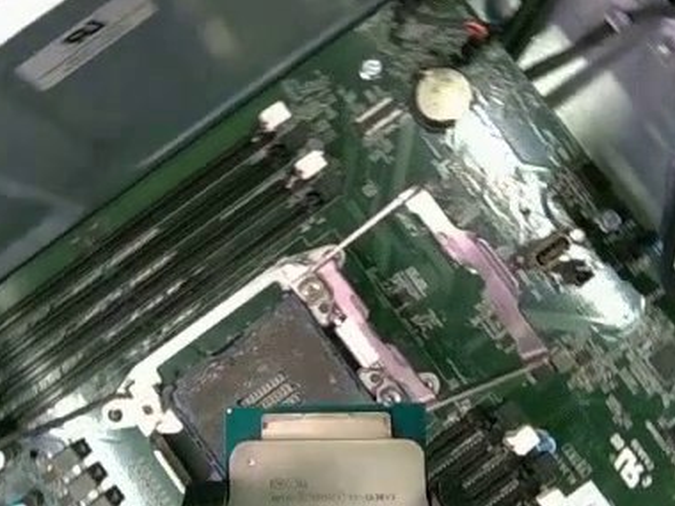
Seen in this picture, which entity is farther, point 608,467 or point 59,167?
point 608,467

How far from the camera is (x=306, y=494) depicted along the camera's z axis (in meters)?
0.154

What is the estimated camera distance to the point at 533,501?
0.239m

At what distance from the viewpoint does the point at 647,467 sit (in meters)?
0.255

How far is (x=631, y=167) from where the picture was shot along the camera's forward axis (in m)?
0.274

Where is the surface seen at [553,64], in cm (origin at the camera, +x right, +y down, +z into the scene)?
(8.2, -7.2, 27.3)

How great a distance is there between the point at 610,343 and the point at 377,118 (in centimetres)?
11.5

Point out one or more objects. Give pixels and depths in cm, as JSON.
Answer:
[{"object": "cpu cover", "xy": [437, 222], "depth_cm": 25.4}]

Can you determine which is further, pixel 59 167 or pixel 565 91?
pixel 565 91

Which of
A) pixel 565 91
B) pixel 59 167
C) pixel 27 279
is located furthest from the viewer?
pixel 565 91

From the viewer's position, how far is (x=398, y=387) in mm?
244

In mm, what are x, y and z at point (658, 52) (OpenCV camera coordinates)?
(123, -77, 276)

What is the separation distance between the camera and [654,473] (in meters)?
0.255

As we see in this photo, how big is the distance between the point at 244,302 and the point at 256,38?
9.1cm

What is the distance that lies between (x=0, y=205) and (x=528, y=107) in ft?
0.594

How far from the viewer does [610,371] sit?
0.839 feet

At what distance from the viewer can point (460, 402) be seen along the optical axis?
0.826ft

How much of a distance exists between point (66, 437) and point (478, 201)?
0.552 feet
